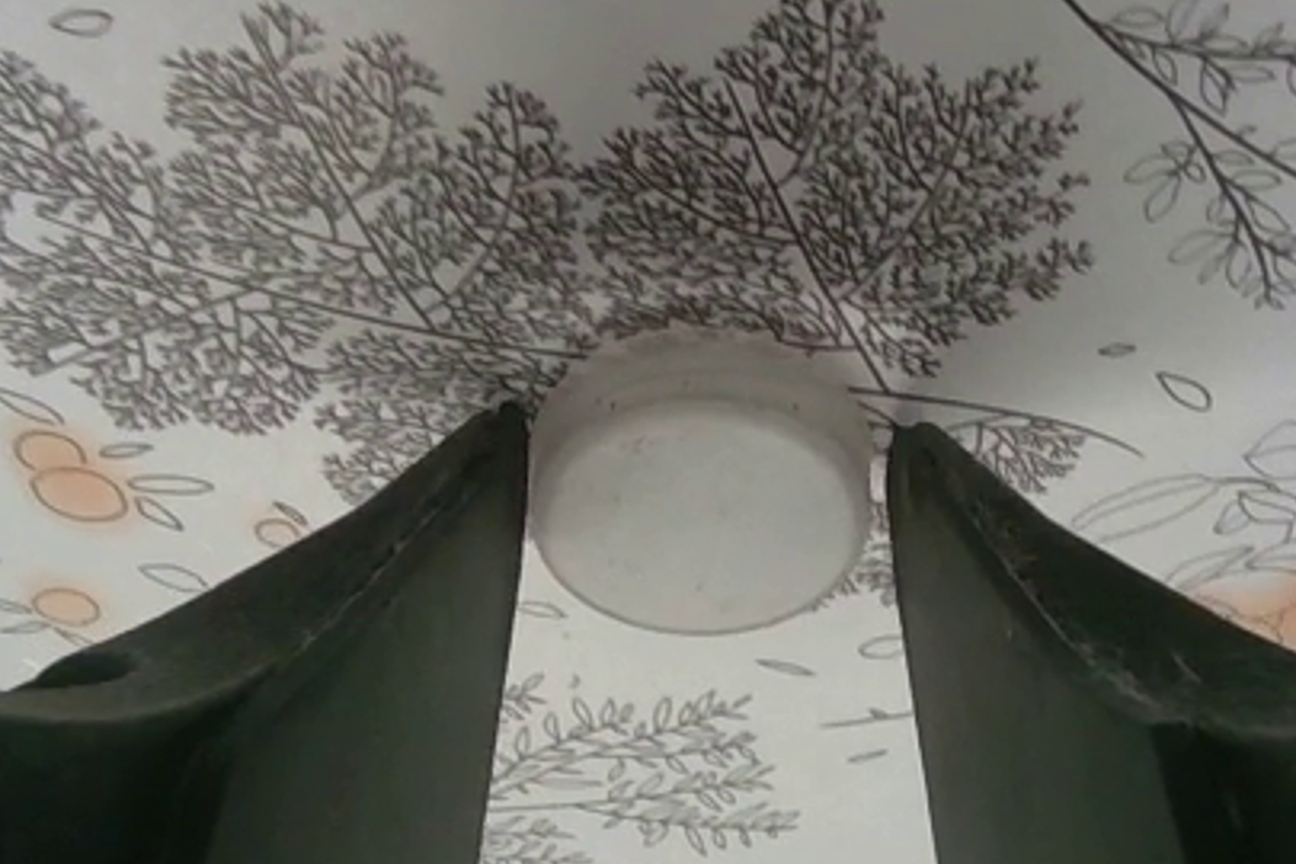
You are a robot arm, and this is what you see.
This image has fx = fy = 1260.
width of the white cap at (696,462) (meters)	0.04
